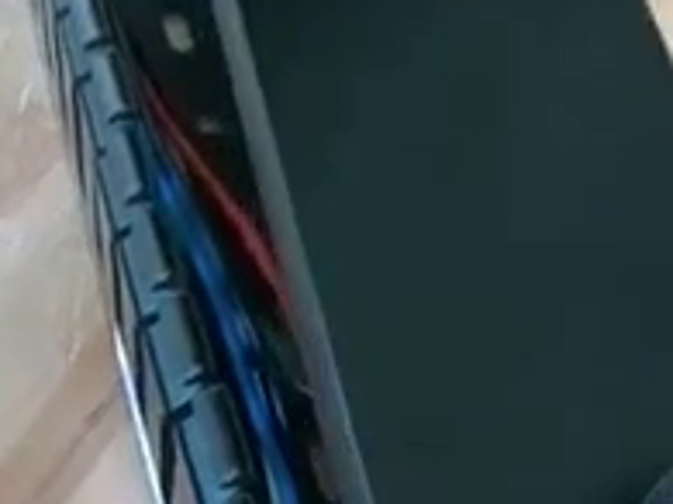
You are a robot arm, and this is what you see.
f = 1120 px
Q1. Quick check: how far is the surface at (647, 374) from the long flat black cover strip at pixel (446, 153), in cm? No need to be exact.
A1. 3 cm

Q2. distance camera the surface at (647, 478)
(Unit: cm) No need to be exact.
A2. 10 cm

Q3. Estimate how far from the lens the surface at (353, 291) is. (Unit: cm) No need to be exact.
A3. 11 cm

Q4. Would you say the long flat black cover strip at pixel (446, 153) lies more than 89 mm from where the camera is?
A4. Yes

